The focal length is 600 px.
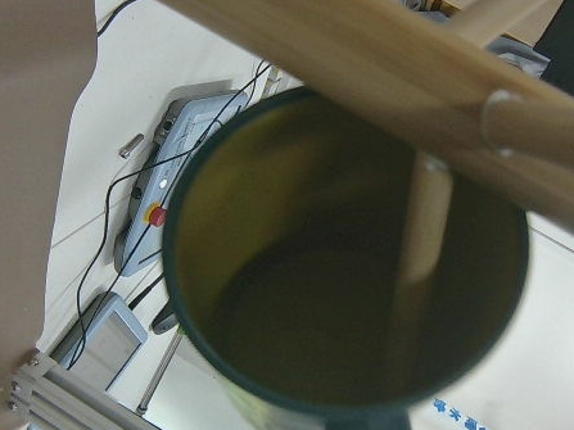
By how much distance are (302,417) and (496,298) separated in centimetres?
5.3

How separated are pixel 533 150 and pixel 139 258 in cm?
88.2

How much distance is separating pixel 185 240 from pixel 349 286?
6.5 cm

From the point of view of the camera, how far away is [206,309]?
0.536 feet

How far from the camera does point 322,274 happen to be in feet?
0.62

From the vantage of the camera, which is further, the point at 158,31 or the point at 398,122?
the point at 158,31

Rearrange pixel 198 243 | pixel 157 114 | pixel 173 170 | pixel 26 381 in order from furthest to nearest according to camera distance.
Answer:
pixel 173 170, pixel 157 114, pixel 26 381, pixel 198 243

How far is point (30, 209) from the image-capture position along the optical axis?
45.9cm

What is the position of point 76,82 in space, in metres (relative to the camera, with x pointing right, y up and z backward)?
(-0.144, 0.091, -0.419)

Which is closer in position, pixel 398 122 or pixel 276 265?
pixel 398 122

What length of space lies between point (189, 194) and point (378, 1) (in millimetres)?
60

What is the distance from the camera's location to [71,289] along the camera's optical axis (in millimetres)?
868

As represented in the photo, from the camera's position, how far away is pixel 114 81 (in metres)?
0.67

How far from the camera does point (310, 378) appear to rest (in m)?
0.17

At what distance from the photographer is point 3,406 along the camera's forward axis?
0.59m

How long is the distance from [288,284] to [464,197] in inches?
2.68

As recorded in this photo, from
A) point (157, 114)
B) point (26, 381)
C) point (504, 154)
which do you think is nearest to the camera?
point (504, 154)

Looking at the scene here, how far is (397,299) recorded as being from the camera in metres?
0.15

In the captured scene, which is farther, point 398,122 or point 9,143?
point 9,143

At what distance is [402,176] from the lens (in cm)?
16.1

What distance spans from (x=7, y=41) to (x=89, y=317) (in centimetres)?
66.9

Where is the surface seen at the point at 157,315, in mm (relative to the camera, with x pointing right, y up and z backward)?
(-283, -219, -1341)

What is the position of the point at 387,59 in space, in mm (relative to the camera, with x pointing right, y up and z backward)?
(20, 31, -118)
